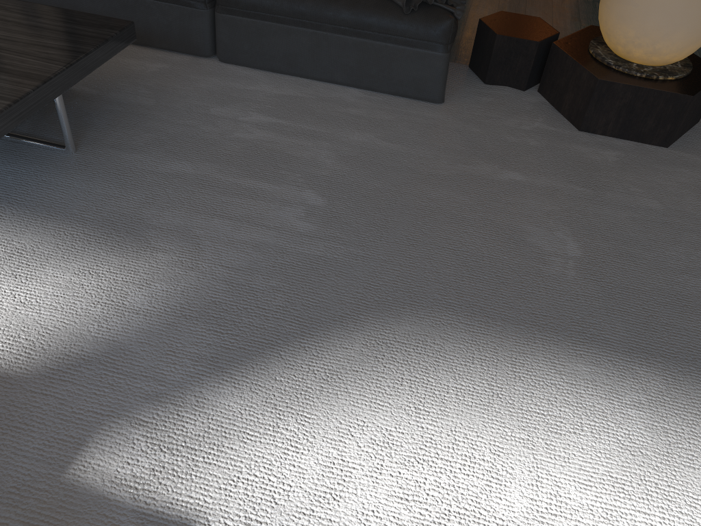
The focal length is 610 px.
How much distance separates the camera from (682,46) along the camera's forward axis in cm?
233

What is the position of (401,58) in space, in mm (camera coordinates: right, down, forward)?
(211, -846, 2513)

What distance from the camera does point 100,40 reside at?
81.4 inches

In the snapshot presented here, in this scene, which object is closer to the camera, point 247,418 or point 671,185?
point 247,418

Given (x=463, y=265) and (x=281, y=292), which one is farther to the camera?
(x=463, y=265)

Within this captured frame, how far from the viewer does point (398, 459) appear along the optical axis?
1.33m

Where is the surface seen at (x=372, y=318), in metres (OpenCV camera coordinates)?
(0.06, 0.15, 1.64)

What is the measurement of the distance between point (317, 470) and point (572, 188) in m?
1.44

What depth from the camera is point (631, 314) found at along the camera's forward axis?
1733 millimetres

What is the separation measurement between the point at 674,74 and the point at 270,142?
5.36 ft

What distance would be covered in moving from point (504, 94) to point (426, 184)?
86 centimetres

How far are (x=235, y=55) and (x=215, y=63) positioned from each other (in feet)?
0.35

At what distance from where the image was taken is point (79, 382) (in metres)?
1.41

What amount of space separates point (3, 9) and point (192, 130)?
0.78 meters

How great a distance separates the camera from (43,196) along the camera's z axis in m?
1.90

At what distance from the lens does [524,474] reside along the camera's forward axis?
1330mm

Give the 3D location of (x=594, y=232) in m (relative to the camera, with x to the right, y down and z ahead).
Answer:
(0.81, -0.10, 2.01)

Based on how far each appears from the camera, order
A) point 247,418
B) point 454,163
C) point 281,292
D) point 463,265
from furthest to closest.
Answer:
point 454,163 > point 463,265 > point 281,292 > point 247,418

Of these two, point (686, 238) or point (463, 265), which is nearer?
point (463, 265)

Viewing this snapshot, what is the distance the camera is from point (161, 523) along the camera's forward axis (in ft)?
3.90

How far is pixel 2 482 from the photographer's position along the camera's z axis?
1221 millimetres

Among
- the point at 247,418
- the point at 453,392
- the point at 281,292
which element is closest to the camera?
the point at 247,418

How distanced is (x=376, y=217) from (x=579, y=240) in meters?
0.66
